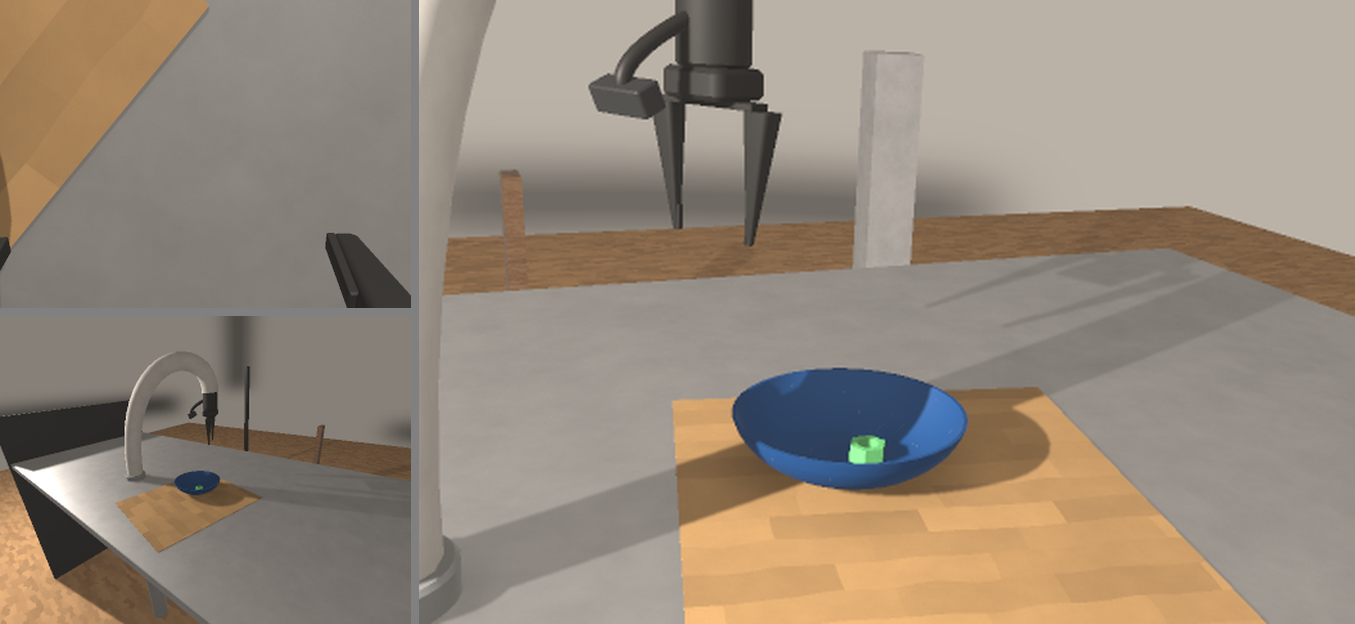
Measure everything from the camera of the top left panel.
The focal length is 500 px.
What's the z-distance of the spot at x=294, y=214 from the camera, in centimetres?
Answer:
From the lens, the spot at x=294, y=214 is about 29.2 centimetres away.
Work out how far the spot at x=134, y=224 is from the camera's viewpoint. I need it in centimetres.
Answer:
The spot at x=134, y=224 is at a depth of 29.7 centimetres.
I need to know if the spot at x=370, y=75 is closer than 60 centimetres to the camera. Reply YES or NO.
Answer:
YES.
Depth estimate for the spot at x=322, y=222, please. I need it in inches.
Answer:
From the viewpoint of this photo, the spot at x=322, y=222 is 11.6 inches away.
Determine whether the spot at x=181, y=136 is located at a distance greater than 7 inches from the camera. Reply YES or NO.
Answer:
YES.
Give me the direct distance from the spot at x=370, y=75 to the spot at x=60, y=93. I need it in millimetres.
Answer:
The spot at x=60, y=93 lies at a distance from the spot at x=370, y=75 of about 161 millimetres.
